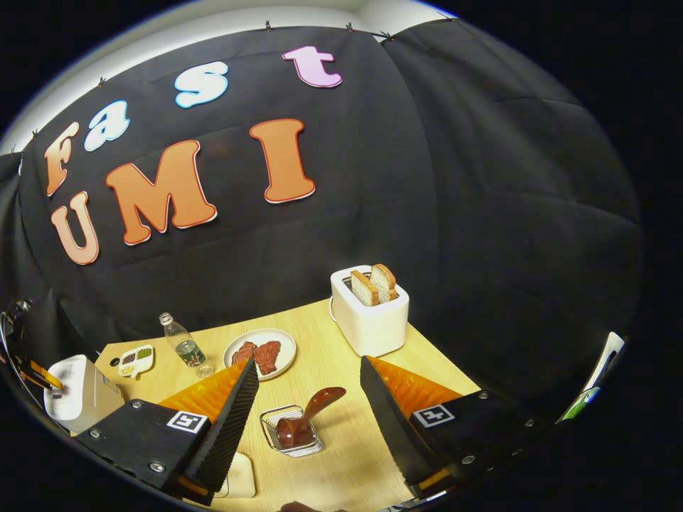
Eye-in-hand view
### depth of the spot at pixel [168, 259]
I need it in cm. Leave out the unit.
57.3

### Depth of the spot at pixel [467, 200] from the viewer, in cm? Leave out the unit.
66.3

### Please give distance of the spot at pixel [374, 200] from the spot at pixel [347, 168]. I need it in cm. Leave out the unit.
15.4

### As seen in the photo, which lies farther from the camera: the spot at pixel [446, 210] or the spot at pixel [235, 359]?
spot at pixel [446, 210]

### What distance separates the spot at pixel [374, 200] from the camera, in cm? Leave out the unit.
75.4

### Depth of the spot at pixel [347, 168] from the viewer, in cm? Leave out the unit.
69.5

